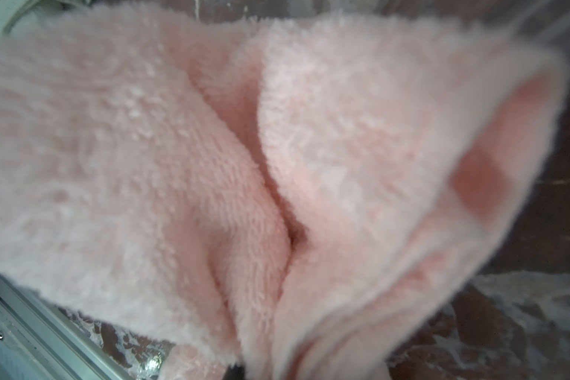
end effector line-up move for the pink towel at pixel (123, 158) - Left by 32 millimeters, up by 71 millimeters.
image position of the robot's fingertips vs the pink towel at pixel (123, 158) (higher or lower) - Lower.
